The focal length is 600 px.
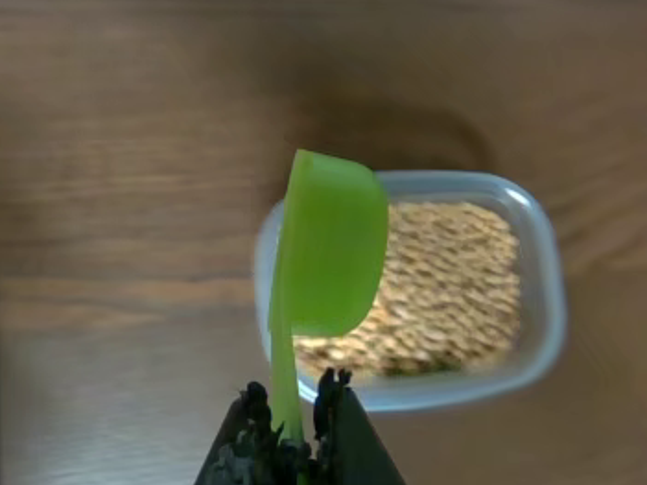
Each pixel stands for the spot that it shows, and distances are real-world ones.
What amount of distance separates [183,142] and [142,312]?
0.355ft

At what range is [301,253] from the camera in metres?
0.13

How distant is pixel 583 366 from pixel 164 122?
0.32 metres

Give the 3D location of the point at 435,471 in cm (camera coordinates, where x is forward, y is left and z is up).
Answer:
(37.8, -6.9, -14.1)

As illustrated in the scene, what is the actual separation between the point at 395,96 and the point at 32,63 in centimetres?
23.4

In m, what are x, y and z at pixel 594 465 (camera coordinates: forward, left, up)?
(0.401, -0.174, -0.144)

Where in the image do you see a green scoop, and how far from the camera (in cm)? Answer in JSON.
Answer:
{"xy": [332, 244], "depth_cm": 12.8}

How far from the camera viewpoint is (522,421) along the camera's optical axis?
0.40 m

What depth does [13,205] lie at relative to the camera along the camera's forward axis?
343 mm

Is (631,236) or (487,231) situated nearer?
(487,231)

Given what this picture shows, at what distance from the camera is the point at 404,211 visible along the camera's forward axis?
33.8 centimetres

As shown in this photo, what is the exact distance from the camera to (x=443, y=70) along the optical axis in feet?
1.37

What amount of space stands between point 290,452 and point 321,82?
0.34 m

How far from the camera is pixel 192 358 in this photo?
35.5 centimetres

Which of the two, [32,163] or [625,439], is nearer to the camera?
[32,163]

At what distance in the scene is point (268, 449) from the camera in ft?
0.27

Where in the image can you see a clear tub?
(546,303)

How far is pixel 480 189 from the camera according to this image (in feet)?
1.11

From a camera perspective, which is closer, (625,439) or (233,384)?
(233,384)
